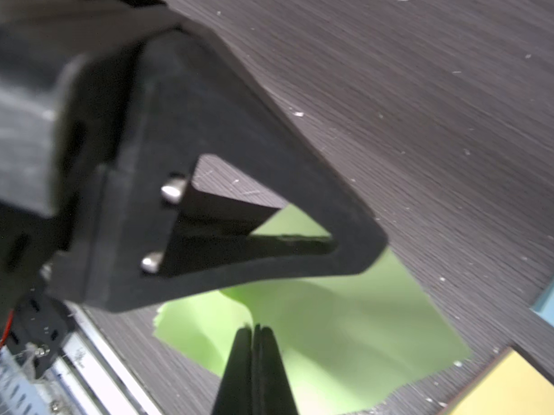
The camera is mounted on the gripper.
- Project the fingertip-to-yellow paper page vector onto the approach axis: how long is it (millimeters)? Digits only.
= 44
- Give me the in-plane correction for aiming the gripper at the yellow paper page. (Unit: millimeters) Digits only. Use signs: + is left and down.
= (-155, 116)
